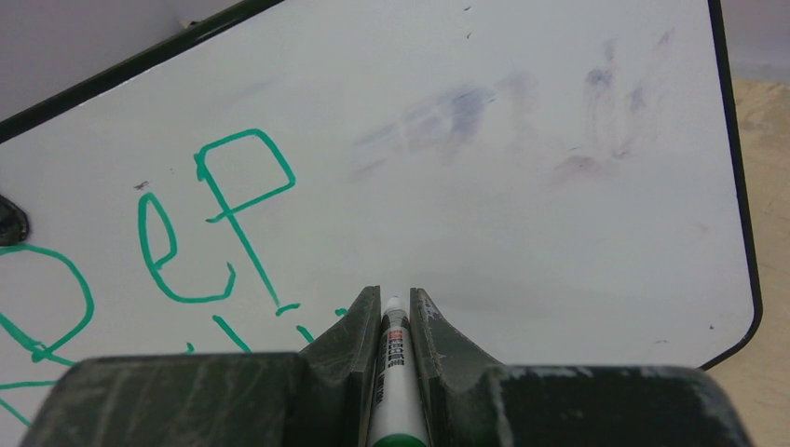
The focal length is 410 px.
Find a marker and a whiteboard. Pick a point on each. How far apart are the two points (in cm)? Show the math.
Marker: at (401, 419), depth ≈ 7.4 cm
Whiteboard: at (468, 149), depth ≈ 17.0 cm
Offset in the image plane ≈ 7.4 cm
Depth offset = 17.0 − 7.4 = 9.6 cm
Distance = √(offset in the image plane² + depth offset²) = √(7.4² + 9.6²) = 12.1 cm
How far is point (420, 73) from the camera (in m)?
0.16
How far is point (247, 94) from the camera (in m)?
0.15
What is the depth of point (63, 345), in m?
0.16
